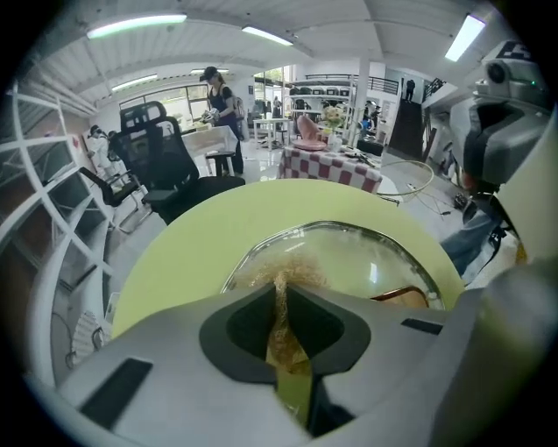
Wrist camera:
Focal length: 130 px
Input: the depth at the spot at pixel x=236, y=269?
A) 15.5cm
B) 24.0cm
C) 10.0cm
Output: A)
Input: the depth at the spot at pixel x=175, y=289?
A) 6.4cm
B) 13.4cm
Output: B)
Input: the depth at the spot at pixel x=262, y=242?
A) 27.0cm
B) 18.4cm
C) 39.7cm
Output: B)
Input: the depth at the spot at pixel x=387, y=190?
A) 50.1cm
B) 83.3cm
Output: B)
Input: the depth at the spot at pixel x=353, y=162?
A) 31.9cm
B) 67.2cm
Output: B)
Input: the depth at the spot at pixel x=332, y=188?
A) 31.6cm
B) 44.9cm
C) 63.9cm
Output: A)
